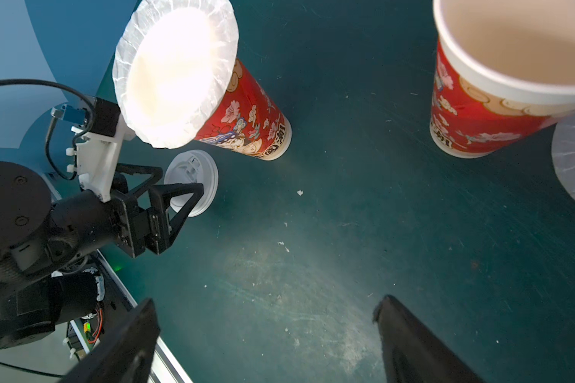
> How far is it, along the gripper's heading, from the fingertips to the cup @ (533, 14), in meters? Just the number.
0.062
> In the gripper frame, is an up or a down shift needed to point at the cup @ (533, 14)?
up
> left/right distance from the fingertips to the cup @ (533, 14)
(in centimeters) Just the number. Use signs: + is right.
+11.3
